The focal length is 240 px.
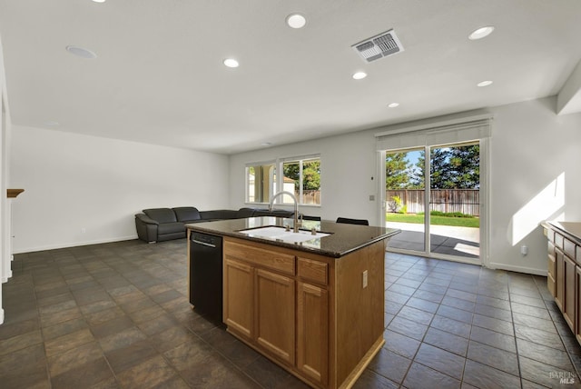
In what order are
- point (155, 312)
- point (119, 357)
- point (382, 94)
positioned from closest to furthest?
point (119, 357)
point (155, 312)
point (382, 94)

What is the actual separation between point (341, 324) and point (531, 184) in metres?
4.01

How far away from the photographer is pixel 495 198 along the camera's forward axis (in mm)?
3795

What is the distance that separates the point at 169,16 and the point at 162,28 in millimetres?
185

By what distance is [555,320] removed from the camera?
2277 mm

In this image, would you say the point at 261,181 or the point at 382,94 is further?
the point at 261,181

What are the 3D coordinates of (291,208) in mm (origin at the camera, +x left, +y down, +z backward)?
(-39, 401, -6723)

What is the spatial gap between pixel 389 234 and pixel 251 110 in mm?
3029

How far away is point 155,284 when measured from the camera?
10.5ft

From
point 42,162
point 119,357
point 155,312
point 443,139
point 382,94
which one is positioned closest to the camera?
point 119,357

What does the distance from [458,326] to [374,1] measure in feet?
9.31

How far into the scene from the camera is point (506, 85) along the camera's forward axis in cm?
303

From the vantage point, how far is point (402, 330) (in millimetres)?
2170

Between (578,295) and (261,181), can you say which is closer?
(578,295)

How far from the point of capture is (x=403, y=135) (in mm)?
4547

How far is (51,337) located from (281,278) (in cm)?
217

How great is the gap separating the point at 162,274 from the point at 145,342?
1.80 m

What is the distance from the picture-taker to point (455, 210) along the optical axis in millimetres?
4273

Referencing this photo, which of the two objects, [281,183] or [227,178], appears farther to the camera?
[227,178]

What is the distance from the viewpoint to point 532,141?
3.51 meters

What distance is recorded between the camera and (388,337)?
206cm

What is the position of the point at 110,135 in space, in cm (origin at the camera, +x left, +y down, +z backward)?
(429, -139, -561)

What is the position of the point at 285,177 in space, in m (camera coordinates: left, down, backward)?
(0.14, -0.49, -6.84)
